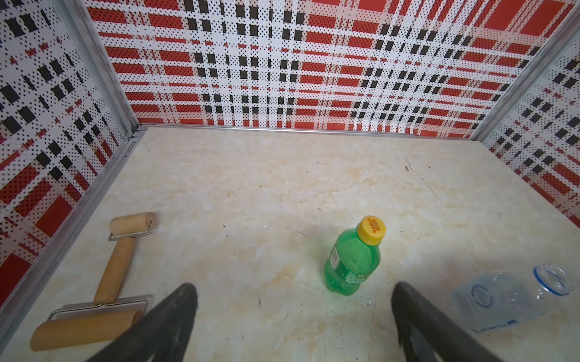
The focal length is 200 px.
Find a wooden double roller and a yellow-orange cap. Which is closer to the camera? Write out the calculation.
Wooden double roller: at (107, 282), depth ≈ 28.9 cm
Yellow-orange cap: at (372, 230), depth ≈ 23.5 cm
Comparison: 23.5 < 28.9
Closer to the camera: yellow-orange cap
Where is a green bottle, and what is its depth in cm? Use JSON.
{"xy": [352, 263], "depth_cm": 26.2}
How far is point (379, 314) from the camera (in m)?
0.32
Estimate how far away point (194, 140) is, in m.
0.56
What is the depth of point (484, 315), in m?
0.28
